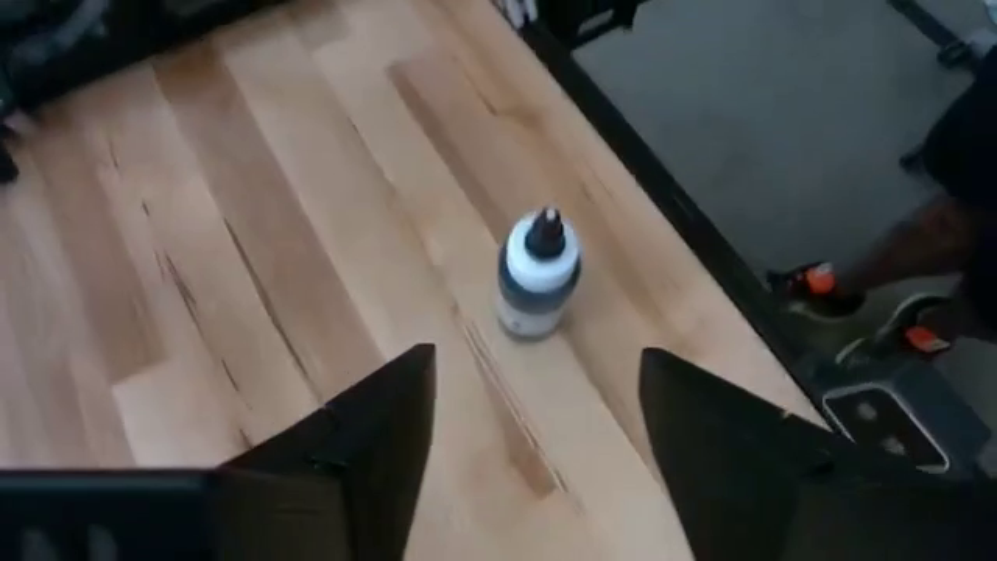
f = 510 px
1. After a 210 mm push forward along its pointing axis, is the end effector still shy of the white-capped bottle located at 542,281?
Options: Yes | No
No
